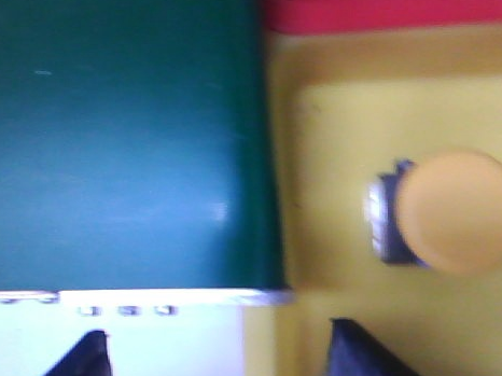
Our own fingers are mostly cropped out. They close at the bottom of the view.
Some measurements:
how far forward along the tool axis is the red tray at (303, 4) relative to the finger tips
Measure in millimeters. Use a full sentence.
The approach-axis offset between the TCP and the red tray at (303, 4) is 137 millimeters.
How far forward, along the gripper's axis, is the yellow tray at (361, 101) from the tips of the jaws (millimeters)? Use a full sentence.
The along-axis distance from the fingertips to the yellow tray at (361, 101) works out to 149 millimeters.
In the end effector's frame, where vertically is the red tray at (303, 4) compared with the gripper's line of pointing (millimeters)? Use a full sentence.
The vertical component of the red tray at (303, 4)'s offset from the gripper axis, in the wrist image, is 77 millimeters up.
hmm, the yellow tray at (361, 101)... left of my hand or right? Use a full sentence.
The side of the gripper that the yellow tray at (361, 101) is on is the right.
How far should the fingers shift up or down, in the wrist frame, to be in line with the yellow tray at (361, 101) (millimeters)? Use a full sentence.
According to the wrist camera, the yellow tray at (361, 101) sits relative to the claw's center line at 37 millimeters up.
